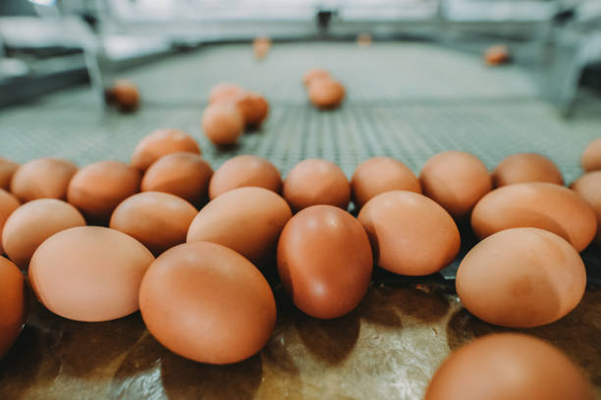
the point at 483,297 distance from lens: 169 mm.
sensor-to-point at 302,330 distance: 177 mm.
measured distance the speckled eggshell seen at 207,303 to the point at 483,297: 117 mm.
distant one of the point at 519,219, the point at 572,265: The point at 519,219.
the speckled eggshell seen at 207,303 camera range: 151 mm.
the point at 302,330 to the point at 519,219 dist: 124 mm.
